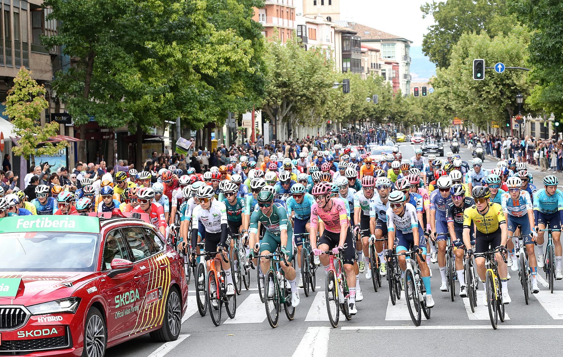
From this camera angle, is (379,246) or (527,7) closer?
(379,246)

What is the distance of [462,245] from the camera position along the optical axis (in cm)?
1375

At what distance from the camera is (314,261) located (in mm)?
19781

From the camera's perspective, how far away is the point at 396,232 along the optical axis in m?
14.0

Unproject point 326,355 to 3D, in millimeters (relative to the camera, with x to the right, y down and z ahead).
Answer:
(501, 1962, 10631)

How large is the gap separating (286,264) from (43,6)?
27.4 metres

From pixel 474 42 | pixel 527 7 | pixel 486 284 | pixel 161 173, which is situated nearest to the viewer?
pixel 486 284

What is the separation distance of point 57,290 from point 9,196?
249 inches

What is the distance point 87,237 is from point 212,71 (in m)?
32.5

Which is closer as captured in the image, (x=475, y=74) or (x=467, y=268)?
(x=467, y=268)

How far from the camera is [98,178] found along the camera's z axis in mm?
27104

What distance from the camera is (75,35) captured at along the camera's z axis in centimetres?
3660

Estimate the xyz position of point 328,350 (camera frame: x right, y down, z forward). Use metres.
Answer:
(0.53, 1.96, 10.96)

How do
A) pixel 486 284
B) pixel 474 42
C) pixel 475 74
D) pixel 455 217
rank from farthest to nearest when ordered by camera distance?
pixel 474 42 → pixel 475 74 → pixel 455 217 → pixel 486 284

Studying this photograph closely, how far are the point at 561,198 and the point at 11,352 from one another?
1025cm

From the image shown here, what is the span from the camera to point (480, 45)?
76718 millimetres

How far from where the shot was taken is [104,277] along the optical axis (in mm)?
10186

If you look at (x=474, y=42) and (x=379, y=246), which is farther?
(x=474, y=42)

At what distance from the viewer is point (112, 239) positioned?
35.8 feet

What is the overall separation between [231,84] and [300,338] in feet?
130

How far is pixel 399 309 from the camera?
1421 centimetres

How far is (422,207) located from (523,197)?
165 cm

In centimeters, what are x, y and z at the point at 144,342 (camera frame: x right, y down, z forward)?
(-172, 207, 1203)
